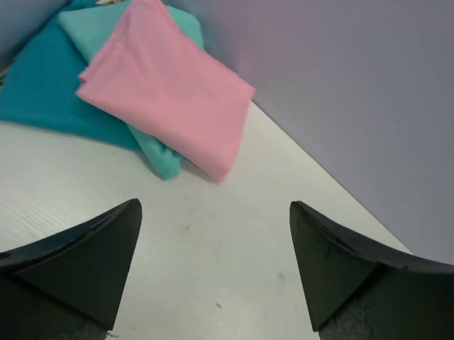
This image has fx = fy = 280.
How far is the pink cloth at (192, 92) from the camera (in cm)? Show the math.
Physical size ~ 21.3 cm
Edge pixels: (107, 41), (243, 123)
Size in pixels = sqrt((243 - 107)**2 + (123 - 41)**2) = 159 px
Depth = focal length * physical size / size in pixels = 280 * 21.3 / 159 = 37.5 cm
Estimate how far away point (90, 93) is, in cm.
30.1
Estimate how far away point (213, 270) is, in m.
0.42
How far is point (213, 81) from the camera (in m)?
0.41
